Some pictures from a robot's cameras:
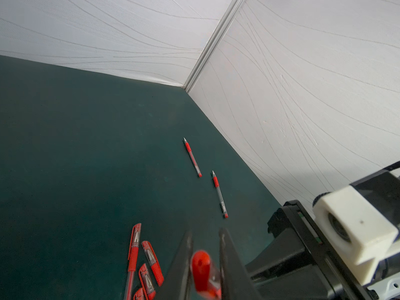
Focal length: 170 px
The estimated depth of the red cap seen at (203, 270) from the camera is 2.8 inches.
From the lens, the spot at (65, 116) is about 13.7 inches away.
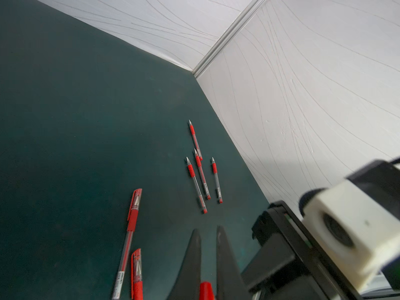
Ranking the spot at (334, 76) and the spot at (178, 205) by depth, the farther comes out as the spot at (334, 76).
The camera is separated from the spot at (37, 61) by 11.2 inches.
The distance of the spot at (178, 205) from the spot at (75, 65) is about 13.0 inches.
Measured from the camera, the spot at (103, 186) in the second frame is 10.2 inches away.
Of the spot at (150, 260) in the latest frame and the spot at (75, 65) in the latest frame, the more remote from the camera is the spot at (75, 65) in the latest frame.
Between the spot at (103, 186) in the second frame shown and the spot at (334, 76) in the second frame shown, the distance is 28.2 inches.
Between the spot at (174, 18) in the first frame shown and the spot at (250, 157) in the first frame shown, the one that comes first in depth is the spot at (174, 18) in the first frame shown.
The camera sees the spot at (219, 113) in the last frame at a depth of 31.2 inches.
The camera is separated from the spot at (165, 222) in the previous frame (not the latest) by 12.8 inches.
